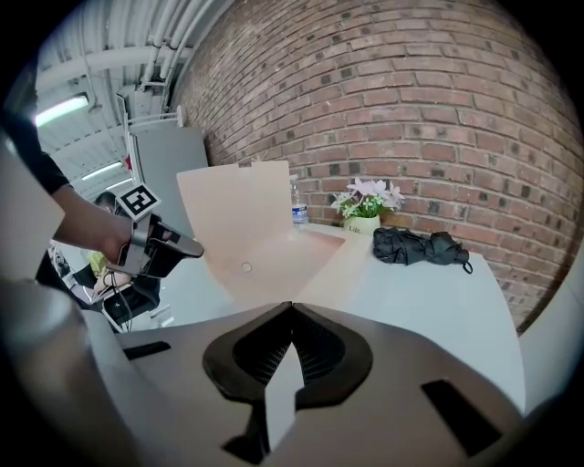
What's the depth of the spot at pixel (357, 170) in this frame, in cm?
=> Roughly 43.9 cm.
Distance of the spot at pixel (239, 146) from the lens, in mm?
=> Roughly 733 mm.
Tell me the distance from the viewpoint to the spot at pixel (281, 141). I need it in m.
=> Roughly 0.564 m.
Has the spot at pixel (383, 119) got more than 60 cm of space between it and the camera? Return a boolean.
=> False
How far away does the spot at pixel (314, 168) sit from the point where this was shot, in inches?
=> Roughly 21.1 in.
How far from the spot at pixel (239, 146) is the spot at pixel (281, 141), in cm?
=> Roughly 34.5 cm.
